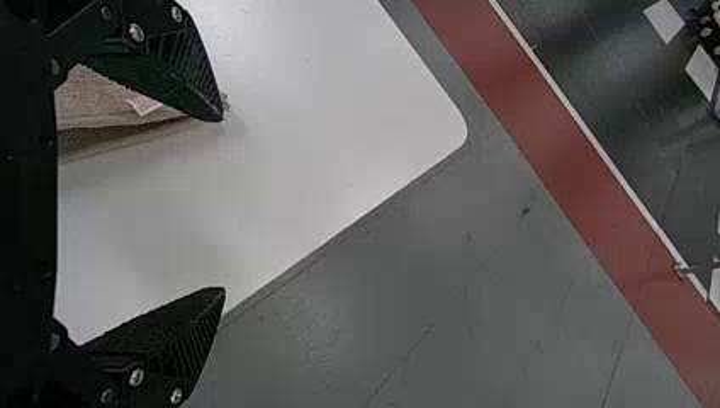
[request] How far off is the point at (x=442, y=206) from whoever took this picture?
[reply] About 1539 millimeters.
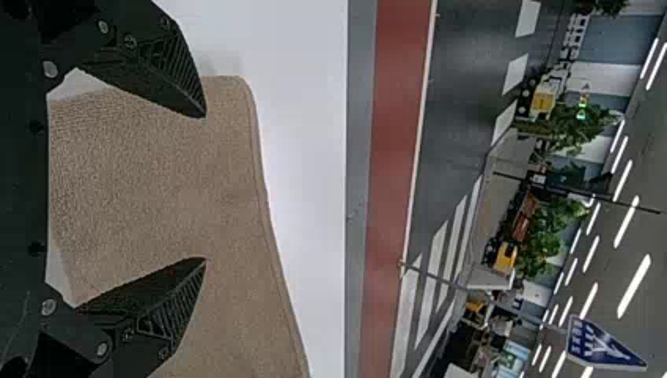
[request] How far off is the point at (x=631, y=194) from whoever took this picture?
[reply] About 6992 millimeters.
